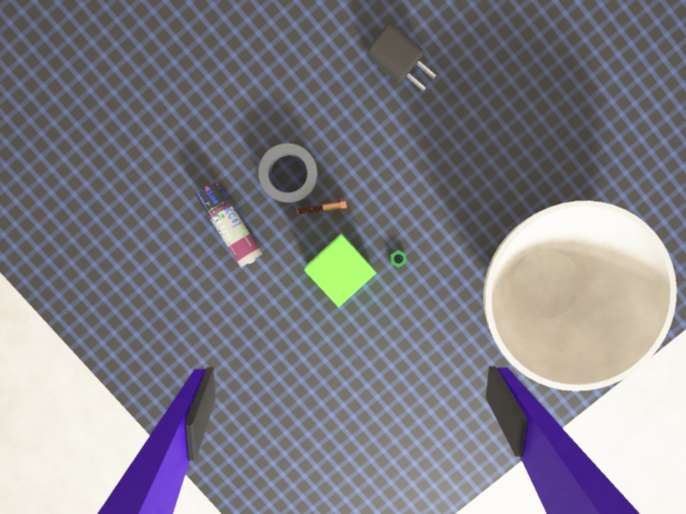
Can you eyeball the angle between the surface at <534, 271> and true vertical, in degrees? 90
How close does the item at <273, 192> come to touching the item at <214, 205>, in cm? 3.0
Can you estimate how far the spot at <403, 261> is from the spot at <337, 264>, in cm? 6.5
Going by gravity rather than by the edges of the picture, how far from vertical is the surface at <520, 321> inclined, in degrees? 41
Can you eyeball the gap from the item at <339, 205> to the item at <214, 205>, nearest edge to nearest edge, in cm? 4.2
